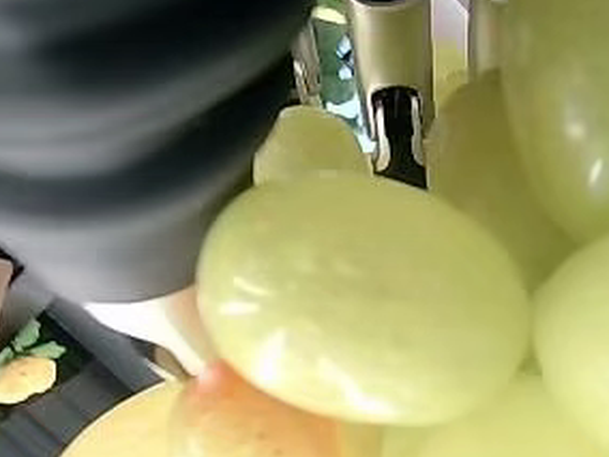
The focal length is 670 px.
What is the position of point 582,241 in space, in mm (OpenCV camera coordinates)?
(35, 1, 81)

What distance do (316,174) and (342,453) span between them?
0.037 meters

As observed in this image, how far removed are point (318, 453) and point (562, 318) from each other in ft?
0.122

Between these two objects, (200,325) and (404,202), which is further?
(200,325)

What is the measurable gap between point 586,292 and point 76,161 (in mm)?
57

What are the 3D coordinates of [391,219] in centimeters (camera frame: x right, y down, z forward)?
(1.0, -0.1, 7.4)

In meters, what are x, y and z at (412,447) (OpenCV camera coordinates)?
(0.015, 0.030, 0.089)

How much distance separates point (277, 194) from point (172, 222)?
0.053 feet

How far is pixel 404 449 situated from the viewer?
0.296 feet

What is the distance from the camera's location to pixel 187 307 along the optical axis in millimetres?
106

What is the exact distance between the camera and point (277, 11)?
7.8cm

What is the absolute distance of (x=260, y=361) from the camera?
7.3 cm

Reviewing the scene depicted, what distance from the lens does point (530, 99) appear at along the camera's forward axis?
0.266ft

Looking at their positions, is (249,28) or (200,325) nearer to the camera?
(249,28)

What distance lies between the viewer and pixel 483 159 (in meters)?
0.099

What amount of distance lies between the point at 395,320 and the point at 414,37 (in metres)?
0.083

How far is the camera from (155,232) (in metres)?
0.088

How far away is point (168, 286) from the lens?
10.0 cm

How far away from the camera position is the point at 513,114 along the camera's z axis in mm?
87

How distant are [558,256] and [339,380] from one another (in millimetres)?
39
